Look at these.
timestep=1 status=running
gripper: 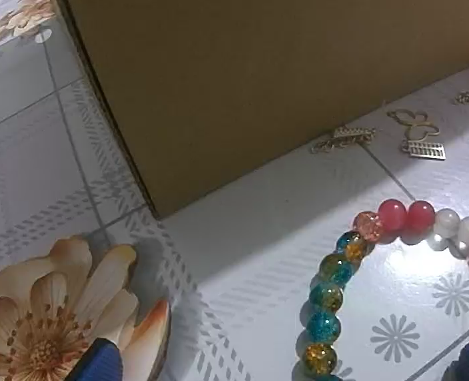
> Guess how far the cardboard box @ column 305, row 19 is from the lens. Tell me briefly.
About 0.109 m from the camera.
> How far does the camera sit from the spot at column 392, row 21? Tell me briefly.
Around 0.127 m.
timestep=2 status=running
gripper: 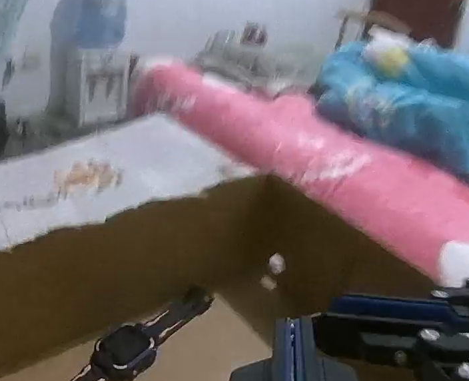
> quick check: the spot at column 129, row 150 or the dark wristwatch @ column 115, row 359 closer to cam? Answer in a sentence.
The nearer one is the dark wristwatch @ column 115, row 359.
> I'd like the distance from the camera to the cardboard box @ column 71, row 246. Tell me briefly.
Maybe 0.265 m.
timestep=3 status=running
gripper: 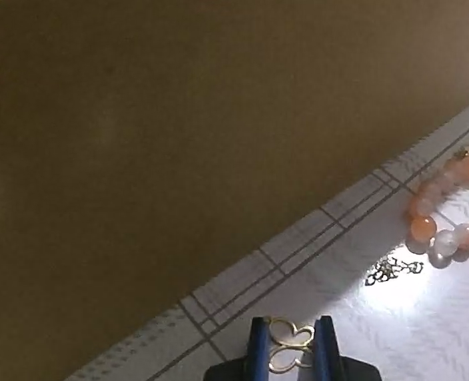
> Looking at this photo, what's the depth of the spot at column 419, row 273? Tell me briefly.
Estimated at 0.130 m.
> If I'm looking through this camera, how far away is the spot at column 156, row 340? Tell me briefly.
0.127 m from the camera.
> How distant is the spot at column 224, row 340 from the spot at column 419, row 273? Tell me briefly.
Roughly 0.071 m.
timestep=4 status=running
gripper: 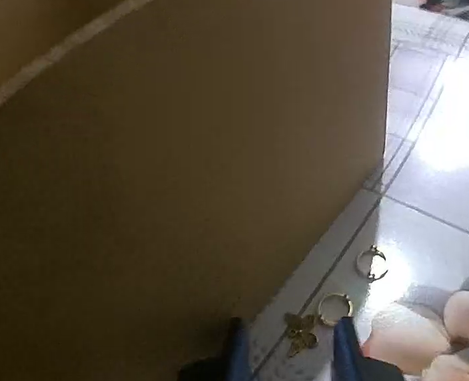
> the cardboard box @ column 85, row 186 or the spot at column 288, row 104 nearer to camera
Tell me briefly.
The cardboard box @ column 85, row 186, I think.
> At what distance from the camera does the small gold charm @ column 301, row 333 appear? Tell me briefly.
Close to 0.132 m.
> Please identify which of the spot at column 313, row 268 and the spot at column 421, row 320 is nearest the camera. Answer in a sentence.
The closer one is the spot at column 421, row 320.
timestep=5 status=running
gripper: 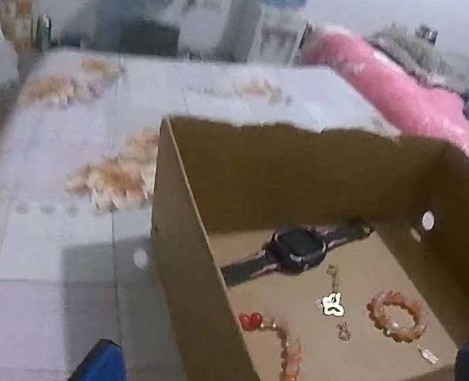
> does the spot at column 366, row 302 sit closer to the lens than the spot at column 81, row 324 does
No.
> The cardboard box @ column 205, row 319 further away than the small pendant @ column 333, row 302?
No.
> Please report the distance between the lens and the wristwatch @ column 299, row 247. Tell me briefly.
About 0.358 m from the camera.
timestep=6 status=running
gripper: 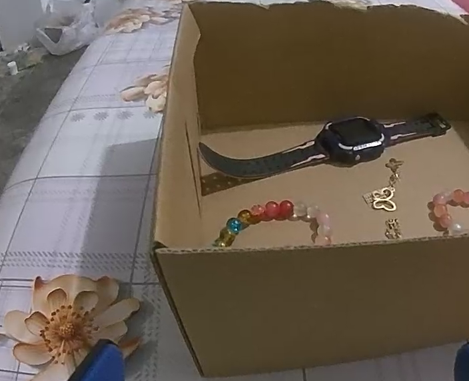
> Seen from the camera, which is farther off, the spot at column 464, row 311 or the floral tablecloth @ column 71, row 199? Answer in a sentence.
The more distant is the floral tablecloth @ column 71, row 199.
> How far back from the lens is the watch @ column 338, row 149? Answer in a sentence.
The watch @ column 338, row 149 sits about 0.307 m away.
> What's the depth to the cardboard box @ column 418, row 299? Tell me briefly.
0.153 m or so.
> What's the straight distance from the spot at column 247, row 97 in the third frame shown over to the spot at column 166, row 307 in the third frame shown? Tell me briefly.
Somewhere around 0.076 m.
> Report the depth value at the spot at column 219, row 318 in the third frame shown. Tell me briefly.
0.130 m from the camera.
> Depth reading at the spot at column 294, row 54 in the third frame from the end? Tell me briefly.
0.091 m or so.
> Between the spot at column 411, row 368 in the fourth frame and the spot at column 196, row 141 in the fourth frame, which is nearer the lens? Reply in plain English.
The spot at column 196, row 141 in the fourth frame, I think.
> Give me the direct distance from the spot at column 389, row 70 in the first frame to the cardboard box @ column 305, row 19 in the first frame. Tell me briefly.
Close to 0.055 m.
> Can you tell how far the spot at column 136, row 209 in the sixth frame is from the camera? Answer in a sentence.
The depth is 0.292 m.
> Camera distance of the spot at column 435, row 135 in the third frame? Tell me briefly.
0.172 m or so.
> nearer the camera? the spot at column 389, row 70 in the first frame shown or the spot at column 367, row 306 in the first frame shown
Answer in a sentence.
The spot at column 367, row 306 in the first frame shown is nearer.
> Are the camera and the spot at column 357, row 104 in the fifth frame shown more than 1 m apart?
No.
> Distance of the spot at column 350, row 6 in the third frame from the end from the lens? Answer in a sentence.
The depth is 0.100 m.
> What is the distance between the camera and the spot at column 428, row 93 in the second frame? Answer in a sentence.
The spot at column 428, row 93 in the second frame sits about 0.782 m away.
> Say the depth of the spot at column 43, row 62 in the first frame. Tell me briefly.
0.219 m or so.
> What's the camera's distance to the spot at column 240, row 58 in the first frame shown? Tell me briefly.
0.109 m, roughly.
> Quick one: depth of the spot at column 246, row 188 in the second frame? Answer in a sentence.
It's about 0.354 m away.
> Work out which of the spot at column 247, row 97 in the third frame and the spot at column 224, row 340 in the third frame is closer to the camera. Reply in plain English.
Closer: the spot at column 247, row 97 in the third frame
